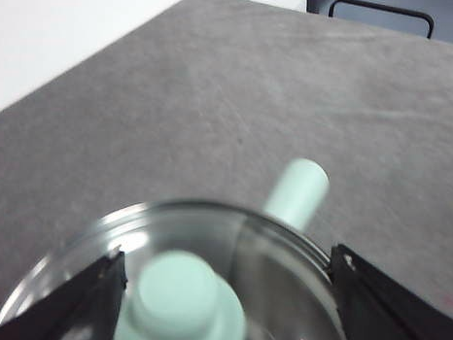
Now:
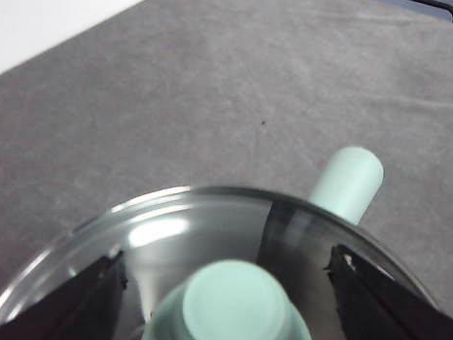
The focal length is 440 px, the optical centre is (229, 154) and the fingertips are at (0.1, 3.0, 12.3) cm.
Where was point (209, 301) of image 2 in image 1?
[158, 282]
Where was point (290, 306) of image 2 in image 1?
[223, 285]
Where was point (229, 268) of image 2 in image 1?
[174, 259]
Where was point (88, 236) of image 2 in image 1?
[81, 244]
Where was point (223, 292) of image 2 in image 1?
[168, 276]
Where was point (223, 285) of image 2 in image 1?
[168, 270]
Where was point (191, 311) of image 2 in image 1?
[145, 290]
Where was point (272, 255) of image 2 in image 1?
[234, 256]
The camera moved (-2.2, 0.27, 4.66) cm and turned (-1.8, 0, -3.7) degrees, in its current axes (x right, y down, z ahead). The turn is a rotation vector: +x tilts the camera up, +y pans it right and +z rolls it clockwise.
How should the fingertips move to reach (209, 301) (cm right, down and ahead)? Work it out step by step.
Same point in image 1: (158, 282)
Lens distortion: small
Without the rotation = (158, 282) rotated by (1.8, 0, 3.7) degrees = (151, 262)
Shift in x = 151 - 209 = -58 px
Pixels from centre = 151 - 229 = -78 px
Depth = (focal length × move right - pixels from centre × move ahead) / shift = (440 × (-2.2) - (-78) × 4.66) / (-58) = (-968 - (-363.48)) / (-58) = -604.52 / (-58) = 10.4 cm
Right of the camera = (x - centre x) × depth / focal length = (209 - 229) × 10.4 / 440 = -0.5 cm
Down from the camera = (y - centre y) × depth / focal length = (301 - 154) × 10.4 / 440 = 3.5 cm
Offset = (right, down, depth) - fingertips = (-0.5, 3.5, 10.4) - (0.1, 3.0, 12.3) = (-0.6, 0.5, -1.9) cm
Would the fingertips close on that exact spot? yes
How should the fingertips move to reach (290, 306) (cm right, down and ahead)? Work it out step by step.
Same point in image 1: (223, 285)
Lens distortion: small
Without the rotation = (223, 285) rotated by (1.8, 0, 3.7) degrees = (215, 269)
Shift in x = 215 - 290 = -75 px
Pixels from centre = 215 - 229 = -14 px
Depth = (focal length × move right - pixels from centre × move ahead) / shift = (440 × (-2.2) - (-14) × 4.66) / (-75) = (-968 - (-65.24)) / (-75) = -902.76 / (-75) = 12.0 cm
Right of the camera = (x - centre x) × depth / focal length = (290 - 229) × 12.0 / 440 = 1.7 cm
Down from the camera = (y - centre y) × depth / focal length = (306 - 154) × 12.0 / 440 = 4.1 cm
Offset = (right, down, depth) - fingertips = (1.7, 4.1, 12.0) - (0.1, 3.0, 12.3) = (1.6, 1.1, -0.3) cm
Would the fingertips close on that exact spot? yes
